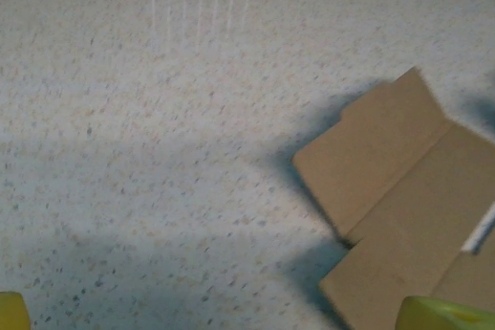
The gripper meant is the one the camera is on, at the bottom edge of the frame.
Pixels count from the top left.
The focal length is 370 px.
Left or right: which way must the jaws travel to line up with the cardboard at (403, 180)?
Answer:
The side of the gripper that the cardboard at (403, 180) is on is the right.
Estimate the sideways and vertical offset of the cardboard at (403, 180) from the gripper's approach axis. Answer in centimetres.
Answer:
To center the cardboard at (403, 180) on the tool axis, the gripper moves 12.6 cm to the right and 3.8 cm down.
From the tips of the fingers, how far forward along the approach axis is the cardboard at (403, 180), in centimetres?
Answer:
The fingertips would draw level with the cardboard at (403, 180) after a forward move of 15.1 cm.
